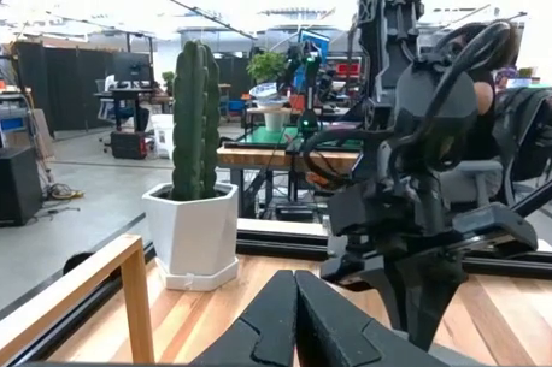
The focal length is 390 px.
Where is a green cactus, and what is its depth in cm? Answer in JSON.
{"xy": [195, 82], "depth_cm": 51.8}
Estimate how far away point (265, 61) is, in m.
2.193
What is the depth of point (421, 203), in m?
0.315
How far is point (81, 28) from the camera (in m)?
4.560
